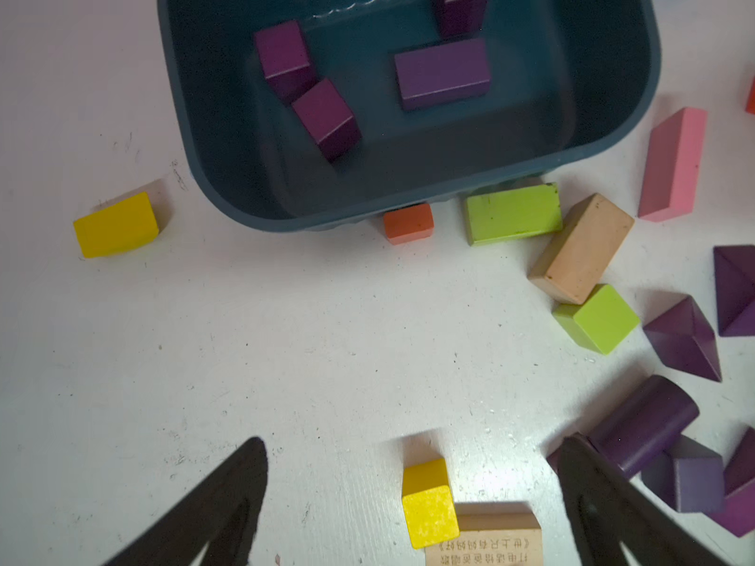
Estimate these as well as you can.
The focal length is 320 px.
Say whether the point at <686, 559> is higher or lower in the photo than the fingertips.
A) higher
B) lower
B)
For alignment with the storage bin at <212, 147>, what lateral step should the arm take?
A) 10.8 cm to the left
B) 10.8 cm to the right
A)
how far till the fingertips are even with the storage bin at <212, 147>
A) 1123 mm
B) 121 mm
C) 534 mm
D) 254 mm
B)
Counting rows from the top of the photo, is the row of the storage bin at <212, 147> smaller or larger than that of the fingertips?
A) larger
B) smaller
B)
